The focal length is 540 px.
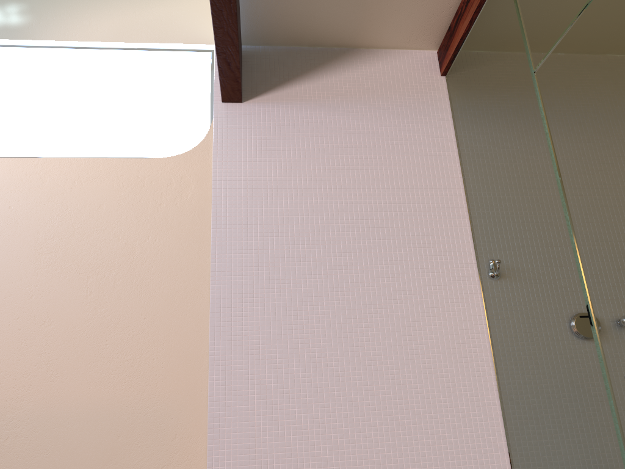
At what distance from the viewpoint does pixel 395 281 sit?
2144 mm

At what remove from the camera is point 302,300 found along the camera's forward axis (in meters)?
2.08

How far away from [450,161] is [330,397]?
3.77ft

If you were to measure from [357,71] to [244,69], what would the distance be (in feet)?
1.71

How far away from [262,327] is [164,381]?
0.40 metres

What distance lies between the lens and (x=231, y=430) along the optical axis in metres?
1.91

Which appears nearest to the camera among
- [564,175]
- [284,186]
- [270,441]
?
[564,175]

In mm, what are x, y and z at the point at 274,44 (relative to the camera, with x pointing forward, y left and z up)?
(2530, 178, 991)

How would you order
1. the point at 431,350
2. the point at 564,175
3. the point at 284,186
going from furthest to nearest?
the point at 284,186, the point at 431,350, the point at 564,175

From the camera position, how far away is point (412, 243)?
221cm

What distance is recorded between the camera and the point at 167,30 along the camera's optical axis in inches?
99.4

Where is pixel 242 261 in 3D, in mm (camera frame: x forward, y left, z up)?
(2115, 276, -19)

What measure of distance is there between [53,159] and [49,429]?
106 cm

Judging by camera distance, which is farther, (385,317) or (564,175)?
(385,317)

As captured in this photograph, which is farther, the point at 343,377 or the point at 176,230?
the point at 176,230

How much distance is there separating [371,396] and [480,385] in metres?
0.42

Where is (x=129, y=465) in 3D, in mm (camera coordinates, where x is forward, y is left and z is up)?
(1849, 627, -716)

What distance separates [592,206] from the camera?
1434 mm

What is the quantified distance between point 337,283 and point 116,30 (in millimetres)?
1568

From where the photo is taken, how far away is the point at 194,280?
207 centimetres

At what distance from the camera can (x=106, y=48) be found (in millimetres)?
2473

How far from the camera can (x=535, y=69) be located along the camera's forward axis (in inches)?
68.3
